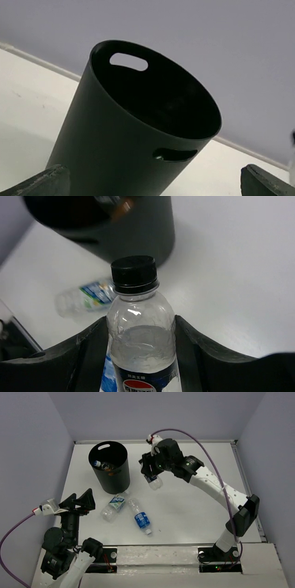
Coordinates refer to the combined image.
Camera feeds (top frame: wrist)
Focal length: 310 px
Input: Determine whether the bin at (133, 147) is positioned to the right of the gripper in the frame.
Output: No.
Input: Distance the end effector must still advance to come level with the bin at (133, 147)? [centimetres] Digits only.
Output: 12.5
